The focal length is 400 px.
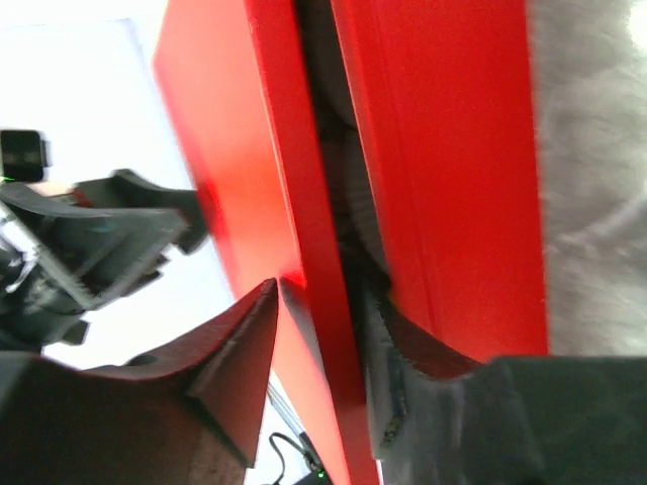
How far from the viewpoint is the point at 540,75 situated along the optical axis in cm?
12.0

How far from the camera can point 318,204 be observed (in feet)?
0.351

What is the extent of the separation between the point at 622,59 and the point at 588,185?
1.40 inches

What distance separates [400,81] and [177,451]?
96 millimetres

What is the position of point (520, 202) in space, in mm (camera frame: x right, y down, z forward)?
(62, -12, 129)

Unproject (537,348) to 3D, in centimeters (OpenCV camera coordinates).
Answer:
(7.8, 4.1, 15.0)

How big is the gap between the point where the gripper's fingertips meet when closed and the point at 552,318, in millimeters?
90

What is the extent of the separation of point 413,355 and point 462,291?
0.178ft

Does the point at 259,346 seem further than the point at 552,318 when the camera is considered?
No

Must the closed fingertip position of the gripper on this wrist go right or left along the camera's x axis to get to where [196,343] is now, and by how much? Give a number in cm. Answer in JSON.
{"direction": "left", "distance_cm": 2.4}

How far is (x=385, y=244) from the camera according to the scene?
4.55 inches

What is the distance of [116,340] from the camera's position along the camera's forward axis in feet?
2.282

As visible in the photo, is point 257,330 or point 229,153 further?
point 229,153

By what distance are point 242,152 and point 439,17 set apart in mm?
76

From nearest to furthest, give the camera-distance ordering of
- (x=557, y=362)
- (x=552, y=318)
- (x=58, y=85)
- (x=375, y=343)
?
(x=557, y=362) → (x=375, y=343) → (x=552, y=318) → (x=58, y=85)

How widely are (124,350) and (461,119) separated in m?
0.751

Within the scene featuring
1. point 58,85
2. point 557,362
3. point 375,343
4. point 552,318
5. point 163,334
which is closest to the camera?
point 557,362

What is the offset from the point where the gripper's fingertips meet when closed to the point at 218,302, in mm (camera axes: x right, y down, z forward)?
(-212, 102, 619)

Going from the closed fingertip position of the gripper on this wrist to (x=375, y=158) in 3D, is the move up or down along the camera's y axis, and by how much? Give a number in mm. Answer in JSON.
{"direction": "up", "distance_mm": 40}

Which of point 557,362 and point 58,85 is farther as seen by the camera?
point 58,85

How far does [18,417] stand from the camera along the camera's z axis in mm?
34

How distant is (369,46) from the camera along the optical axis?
99mm

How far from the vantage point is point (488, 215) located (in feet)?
0.409

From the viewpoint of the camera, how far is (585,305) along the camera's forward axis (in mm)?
136

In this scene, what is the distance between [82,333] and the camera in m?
0.355

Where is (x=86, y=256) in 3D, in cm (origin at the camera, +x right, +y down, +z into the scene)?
(-16.5, 1.1, 26.5)

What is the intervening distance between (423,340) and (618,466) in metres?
0.061
